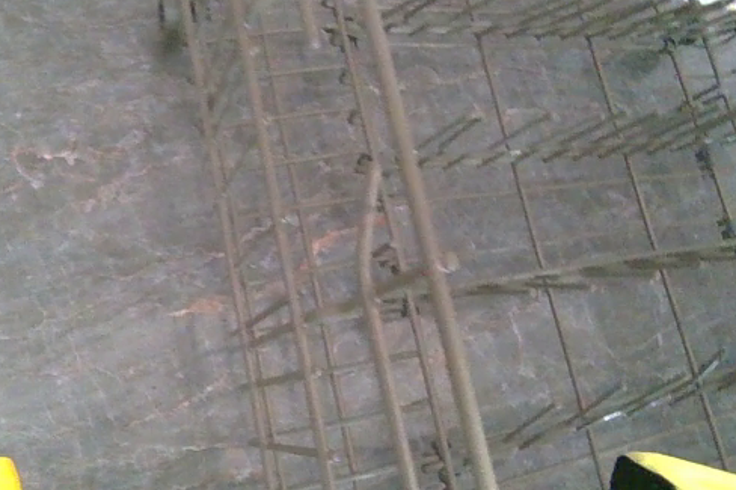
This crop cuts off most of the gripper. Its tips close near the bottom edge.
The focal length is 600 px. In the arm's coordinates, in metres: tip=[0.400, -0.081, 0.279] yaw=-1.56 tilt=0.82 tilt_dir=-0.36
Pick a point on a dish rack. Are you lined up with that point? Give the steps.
Dish rack: at (509, 217)
Going straight down, the gripper lands at: (149, 460)
Gap right in the picture: about 0.257 m
Gap up in the picture: about 0.172 m
Picture right, in the arm's axes = (cos(yaw), sin(yaw)) = (cos(-1.56), sin(-1.56)) = (0.011, -1.000)
Picture up, in the arm's axes = (-sin(yaw), cos(yaw)) = (1.000, 0.011)
Move = gap right * picture right + gap up * picture up = 0.257 * (0.011, -1.000) + 0.172 * (1.000, 0.011) = (0.175, -0.255) m
New position = tip + move = (0.400, -0.081) + (0.175, -0.255) = (0.575, -0.336) m
Length of the move = sqrt(0.175^2 + (-0.255)^2) = 0.309 m
Lined up (within 0.02 m)? 0.309 >= 0.02, so no
